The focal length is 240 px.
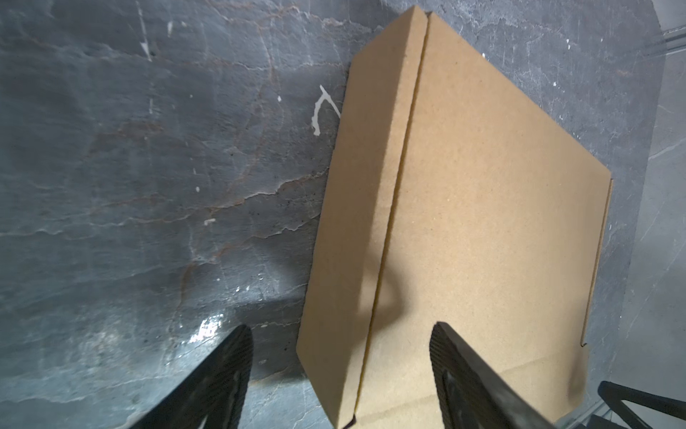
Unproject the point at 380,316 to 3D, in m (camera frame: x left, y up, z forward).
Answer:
(-0.015, -0.042, 0.097)

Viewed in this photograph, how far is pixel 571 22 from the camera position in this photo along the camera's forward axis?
275 mm

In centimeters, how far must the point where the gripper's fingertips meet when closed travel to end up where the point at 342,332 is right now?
0.4

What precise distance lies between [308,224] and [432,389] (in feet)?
0.327

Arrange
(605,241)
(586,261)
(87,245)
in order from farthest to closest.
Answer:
(605,241), (586,261), (87,245)

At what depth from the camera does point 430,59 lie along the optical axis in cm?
9.8

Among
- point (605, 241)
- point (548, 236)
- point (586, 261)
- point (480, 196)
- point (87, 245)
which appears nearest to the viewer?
point (87, 245)

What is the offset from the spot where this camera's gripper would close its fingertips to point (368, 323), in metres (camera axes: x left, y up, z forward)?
(-0.010, 0.007, 0.000)

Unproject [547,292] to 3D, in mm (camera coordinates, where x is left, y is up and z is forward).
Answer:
(-149, -60, 174)

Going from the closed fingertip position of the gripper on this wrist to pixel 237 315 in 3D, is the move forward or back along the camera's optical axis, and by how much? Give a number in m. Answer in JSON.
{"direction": "forward", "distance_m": 0.025}

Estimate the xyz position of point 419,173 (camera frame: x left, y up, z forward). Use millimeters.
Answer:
(-32, 12, 100)

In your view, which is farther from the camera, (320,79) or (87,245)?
(320,79)

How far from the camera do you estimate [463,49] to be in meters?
0.108

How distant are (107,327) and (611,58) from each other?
606 mm

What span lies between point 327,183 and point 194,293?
8.2 centimetres

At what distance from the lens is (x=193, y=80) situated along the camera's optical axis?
0.103m

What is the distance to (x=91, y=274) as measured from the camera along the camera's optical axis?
0.304ft

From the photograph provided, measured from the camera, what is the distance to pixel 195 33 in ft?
0.334

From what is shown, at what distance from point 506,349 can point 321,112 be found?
174 mm

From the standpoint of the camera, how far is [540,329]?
172 millimetres

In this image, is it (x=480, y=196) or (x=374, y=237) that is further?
(x=480, y=196)

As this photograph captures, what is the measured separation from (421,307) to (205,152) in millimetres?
117

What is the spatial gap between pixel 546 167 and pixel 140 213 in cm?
22.3

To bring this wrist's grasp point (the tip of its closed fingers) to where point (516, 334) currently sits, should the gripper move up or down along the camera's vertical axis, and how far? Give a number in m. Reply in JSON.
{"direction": "down", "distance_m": 0.028}

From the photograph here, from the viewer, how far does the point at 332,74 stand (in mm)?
134

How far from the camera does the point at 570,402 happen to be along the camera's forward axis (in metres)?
0.221

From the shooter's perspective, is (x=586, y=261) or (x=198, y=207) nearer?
(x=198, y=207)
